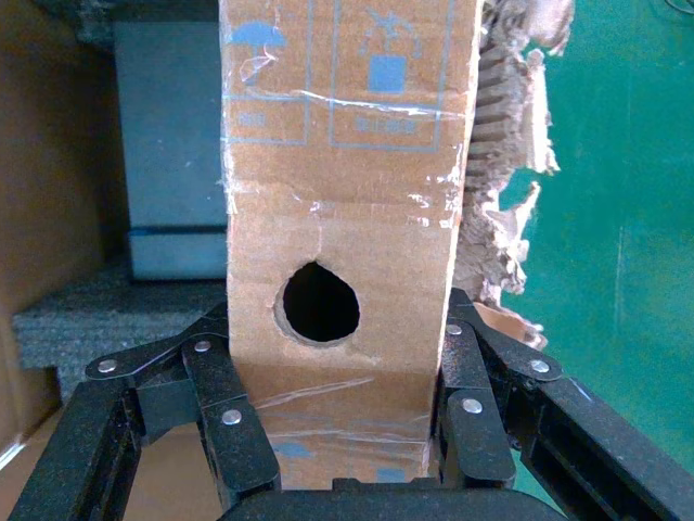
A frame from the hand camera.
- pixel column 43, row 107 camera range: 0.321 m
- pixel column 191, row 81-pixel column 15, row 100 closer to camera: pixel column 15, row 100
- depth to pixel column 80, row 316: 0.303 m
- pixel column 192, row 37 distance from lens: 0.335 m
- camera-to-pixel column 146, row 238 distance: 0.355 m
